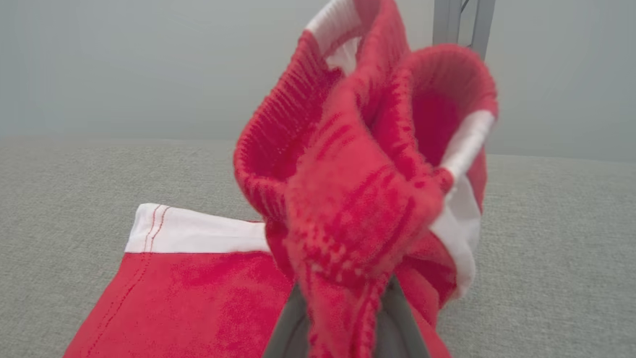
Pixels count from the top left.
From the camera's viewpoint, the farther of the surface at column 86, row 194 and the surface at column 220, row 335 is the surface at column 86, row 194.
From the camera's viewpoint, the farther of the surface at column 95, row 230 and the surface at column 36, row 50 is the surface at column 36, row 50.
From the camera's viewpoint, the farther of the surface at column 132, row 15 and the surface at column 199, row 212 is the surface at column 132, row 15.
